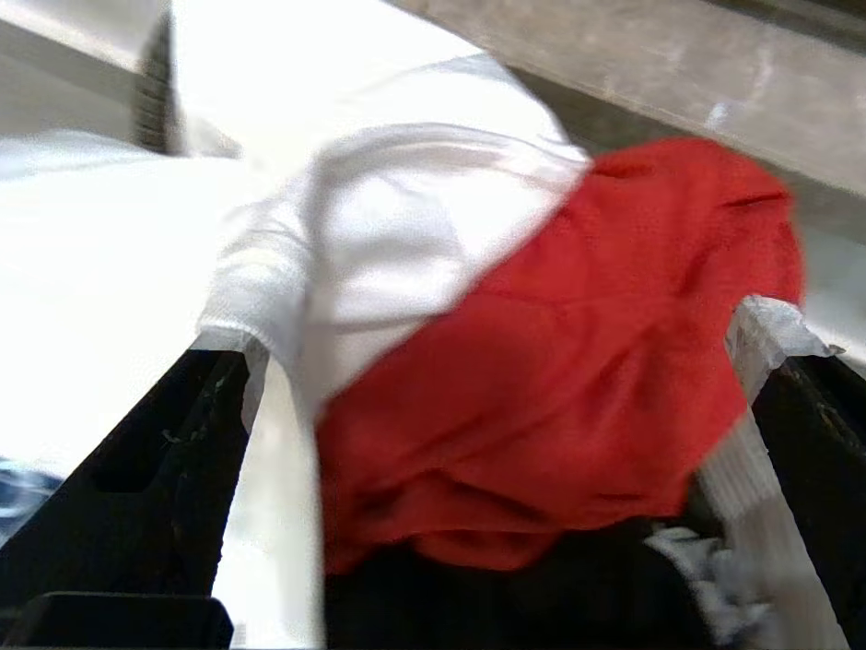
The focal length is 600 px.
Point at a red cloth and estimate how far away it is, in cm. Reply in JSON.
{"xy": [528, 427], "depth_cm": 17.5}
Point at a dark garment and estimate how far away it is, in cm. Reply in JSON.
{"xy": [602, 597], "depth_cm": 21.8}
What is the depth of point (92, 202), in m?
0.190
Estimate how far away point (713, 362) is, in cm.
19.5
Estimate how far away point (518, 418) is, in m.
0.175
